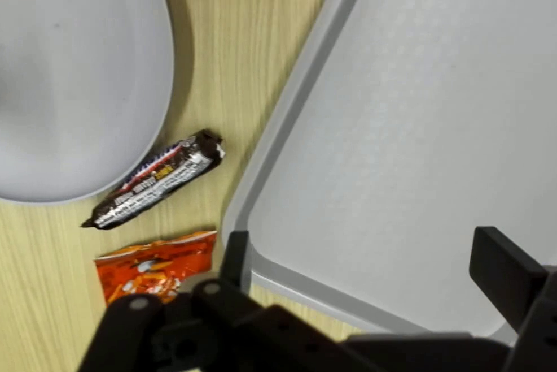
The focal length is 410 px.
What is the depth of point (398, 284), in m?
0.384
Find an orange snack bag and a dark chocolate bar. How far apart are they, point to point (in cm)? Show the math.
Orange snack bag: pixel (158, 265), depth ≈ 35.4 cm
Dark chocolate bar: pixel (158, 181), depth ≈ 33.3 cm
Offset in the image plane ≈ 7.2 cm
Depth offset = 35.4 − 33.3 = 2.1 cm
Distance = √(offset in the image plane² + depth offset²) = √(7.2² + 2.1²) = 7.5 cm
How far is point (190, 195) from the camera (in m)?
0.361
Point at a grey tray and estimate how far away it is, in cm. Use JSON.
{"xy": [314, 294], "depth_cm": 38.1}
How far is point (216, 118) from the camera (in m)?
0.333
